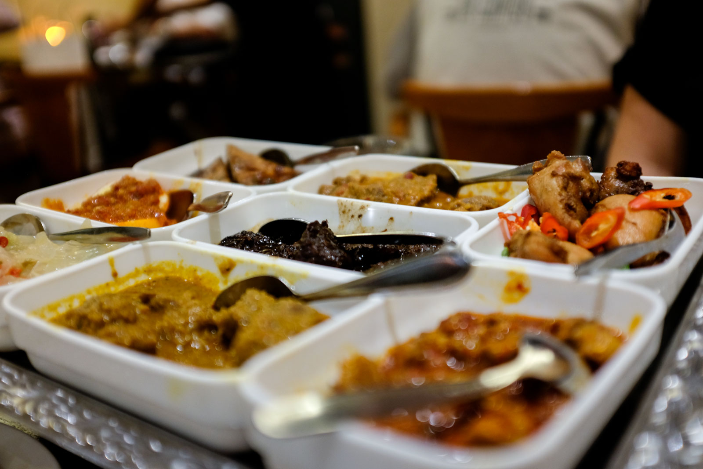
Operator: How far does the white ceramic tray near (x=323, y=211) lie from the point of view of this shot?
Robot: roughly 59.7 centimetres
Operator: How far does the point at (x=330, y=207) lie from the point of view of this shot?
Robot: roughly 59.3 centimetres
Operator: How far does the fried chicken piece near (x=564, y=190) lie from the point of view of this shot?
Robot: roughly 51.3 centimetres
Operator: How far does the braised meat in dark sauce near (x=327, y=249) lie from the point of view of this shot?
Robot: roughly 49.7 centimetres
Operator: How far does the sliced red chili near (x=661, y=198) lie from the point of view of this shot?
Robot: roughly 49.5 centimetres
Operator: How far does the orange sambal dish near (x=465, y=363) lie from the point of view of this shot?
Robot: roughly 39.3 centimetres
